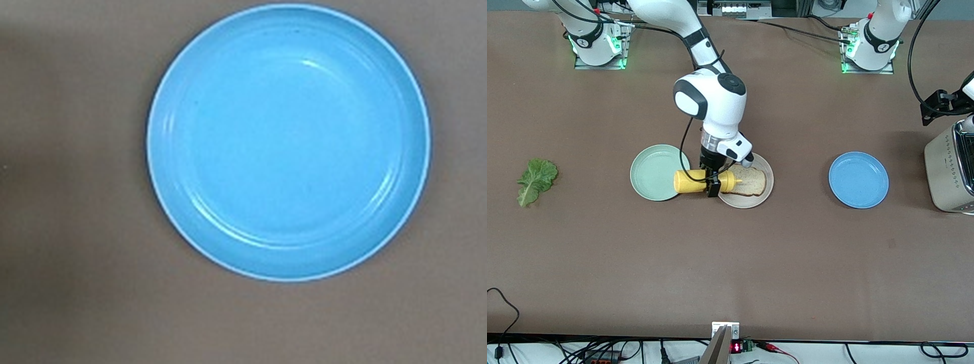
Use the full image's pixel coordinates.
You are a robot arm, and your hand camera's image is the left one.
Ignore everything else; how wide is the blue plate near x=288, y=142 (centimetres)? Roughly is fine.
About 20 cm across.
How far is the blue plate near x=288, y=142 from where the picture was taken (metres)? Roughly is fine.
The blue plate near x=288, y=142 sits about 0.57 m away.
